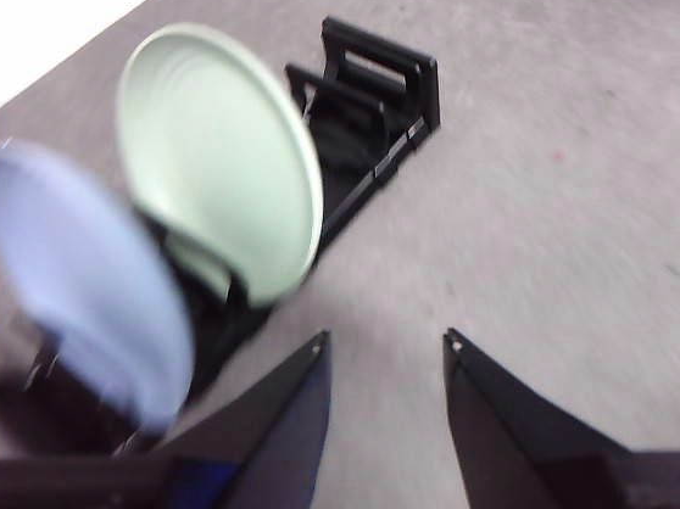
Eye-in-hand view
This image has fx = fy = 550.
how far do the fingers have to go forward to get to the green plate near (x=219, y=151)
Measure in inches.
11.2 inches

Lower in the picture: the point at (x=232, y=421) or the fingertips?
the point at (x=232, y=421)

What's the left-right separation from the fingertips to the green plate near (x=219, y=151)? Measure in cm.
12.2 centimeters left

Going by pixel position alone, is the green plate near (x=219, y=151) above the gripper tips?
yes

